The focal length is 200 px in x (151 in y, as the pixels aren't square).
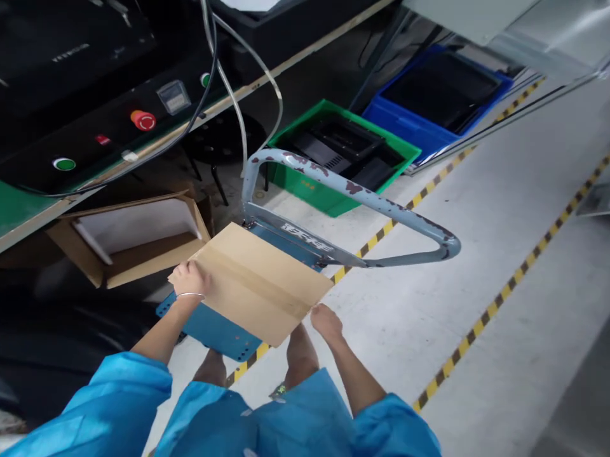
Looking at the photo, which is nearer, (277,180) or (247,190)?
(247,190)

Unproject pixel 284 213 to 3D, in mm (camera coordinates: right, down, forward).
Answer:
(-123, -115, 1182)

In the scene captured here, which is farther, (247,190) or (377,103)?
(377,103)

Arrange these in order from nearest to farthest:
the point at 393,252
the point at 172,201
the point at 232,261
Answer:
1. the point at 232,261
2. the point at 172,201
3. the point at 393,252

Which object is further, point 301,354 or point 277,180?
point 277,180

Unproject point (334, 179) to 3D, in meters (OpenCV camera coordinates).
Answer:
(0.043, -0.102, 0.329)

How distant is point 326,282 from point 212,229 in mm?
496

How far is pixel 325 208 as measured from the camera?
1198 millimetres

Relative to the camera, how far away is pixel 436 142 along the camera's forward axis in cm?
114.2

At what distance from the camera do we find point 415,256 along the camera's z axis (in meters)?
0.44

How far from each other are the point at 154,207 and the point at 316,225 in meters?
0.85

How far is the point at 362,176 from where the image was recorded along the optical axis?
91.3 cm

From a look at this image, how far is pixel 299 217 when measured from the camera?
1.21 metres

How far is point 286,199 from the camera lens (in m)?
1.19

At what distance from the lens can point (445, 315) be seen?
1339 mm

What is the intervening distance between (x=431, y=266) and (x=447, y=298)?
26.7cm

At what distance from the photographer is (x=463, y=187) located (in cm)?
148.8

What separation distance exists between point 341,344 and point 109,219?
91.0cm

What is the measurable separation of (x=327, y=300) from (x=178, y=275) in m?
0.88

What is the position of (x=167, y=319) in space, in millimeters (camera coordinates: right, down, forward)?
(-243, 216, 318)

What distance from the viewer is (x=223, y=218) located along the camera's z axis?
1.07 meters

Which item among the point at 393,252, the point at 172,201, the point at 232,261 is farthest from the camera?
the point at 393,252

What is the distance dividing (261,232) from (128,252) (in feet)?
1.95
